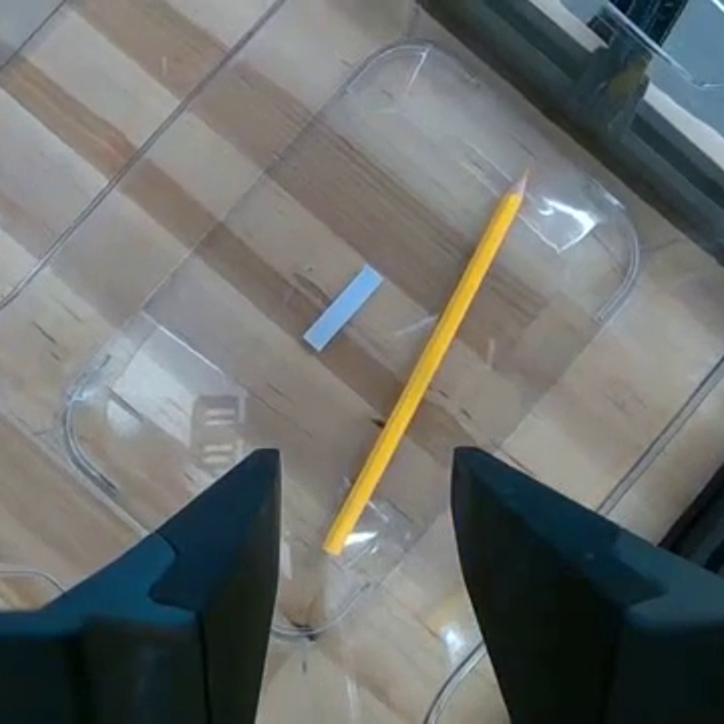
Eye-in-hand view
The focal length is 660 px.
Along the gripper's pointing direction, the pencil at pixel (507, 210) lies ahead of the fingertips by 0.183 m.
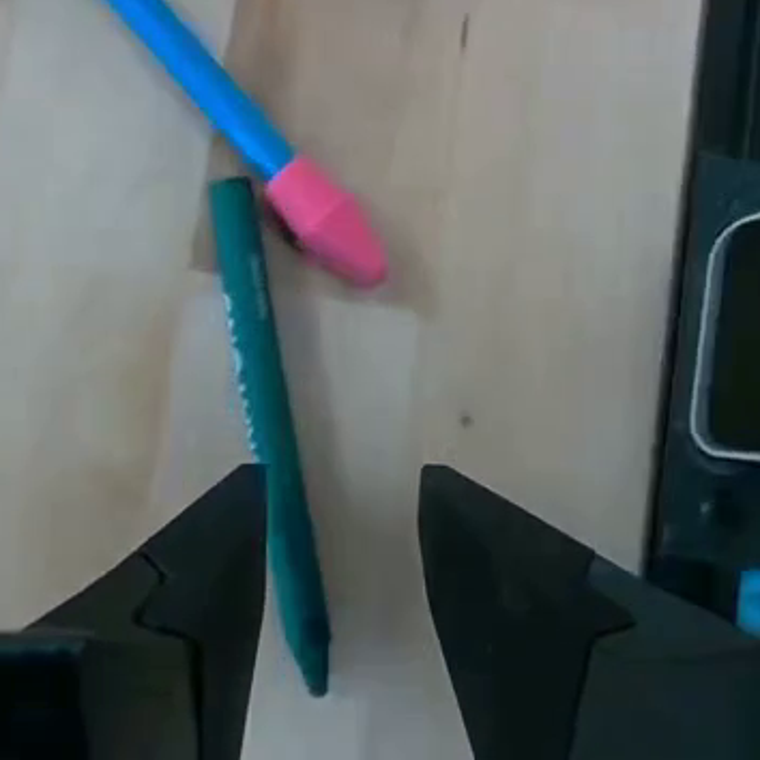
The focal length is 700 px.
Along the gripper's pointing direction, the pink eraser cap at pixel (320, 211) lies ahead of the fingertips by 0.025 m.
